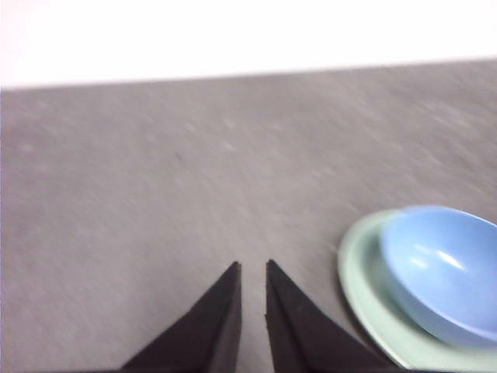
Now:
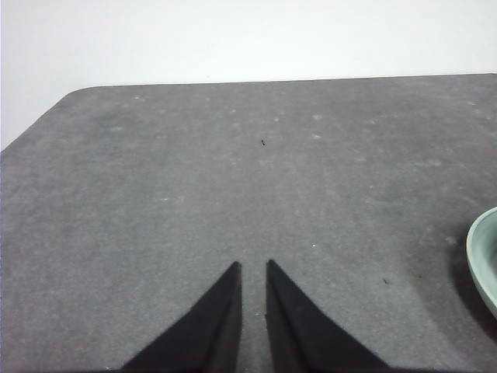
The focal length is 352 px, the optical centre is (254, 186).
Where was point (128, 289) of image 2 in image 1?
[62, 333]
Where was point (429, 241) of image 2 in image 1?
[318, 250]
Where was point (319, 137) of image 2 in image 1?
[231, 148]
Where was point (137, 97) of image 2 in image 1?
[42, 104]
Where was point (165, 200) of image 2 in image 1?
[87, 232]
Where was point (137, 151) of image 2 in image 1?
[51, 177]
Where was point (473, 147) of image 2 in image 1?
[359, 151]
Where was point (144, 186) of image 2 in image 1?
[63, 218]
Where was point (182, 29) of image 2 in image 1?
[84, 30]
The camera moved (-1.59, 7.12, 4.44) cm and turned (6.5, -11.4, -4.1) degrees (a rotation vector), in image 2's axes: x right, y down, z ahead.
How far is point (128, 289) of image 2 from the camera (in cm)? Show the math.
Match in image 1: (62, 333)
Lens distortion: small
Corrected for the turn = (62, 333) rotated by (-6.5, 11.4, 4.1) degrees = (127, 356)
Shift in y = 356 - 289 = 67 px
Pixels from centre = 356 - 186 = 170 px
Depth = (focal length · move down - pixels from centre · move ahead) / shift = (352 · 7.12 - 170 · 4.44) / 67 = (2506.24 - 754.8) / 67 = 1751.44 / 67 = 26.1 cm
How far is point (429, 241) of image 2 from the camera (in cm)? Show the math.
Match in image 1: (318, 250)
Lens distortion: small
Corrected for the turn = (318, 250) rotated by (-6.5, 11.4, 4.1) degrees = (390, 305)
Shift in y = 305 - 241 = 64 px
Pixels from centre = 305 - 186 = 119 px
Depth = (focal length · move down - pixels from centre · move ahead) / shift = (352 · 7.12 - 119 · 4.44) / 64 = (2506.24 - 528.36) / 64 = 1977.88 / 64 = 30.9 cm
